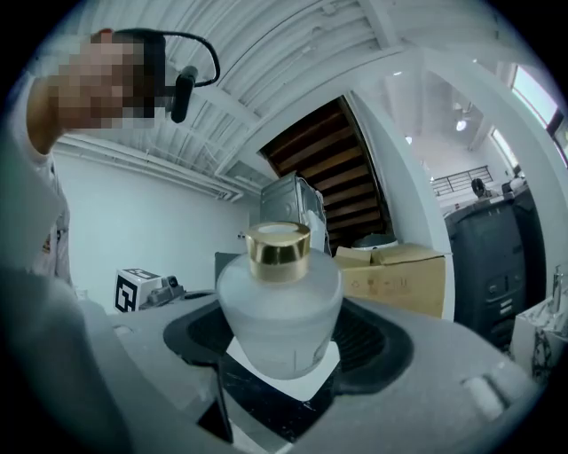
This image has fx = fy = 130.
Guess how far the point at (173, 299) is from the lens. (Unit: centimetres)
about 15.3 cm
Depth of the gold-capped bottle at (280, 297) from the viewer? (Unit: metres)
about 0.063 m
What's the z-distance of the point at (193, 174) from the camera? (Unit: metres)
about 1.830 m
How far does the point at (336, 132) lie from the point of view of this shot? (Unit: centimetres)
about 145.4 cm
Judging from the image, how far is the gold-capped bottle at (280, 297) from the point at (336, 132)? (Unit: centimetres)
about 196.6 cm
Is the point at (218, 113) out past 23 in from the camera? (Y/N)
Y
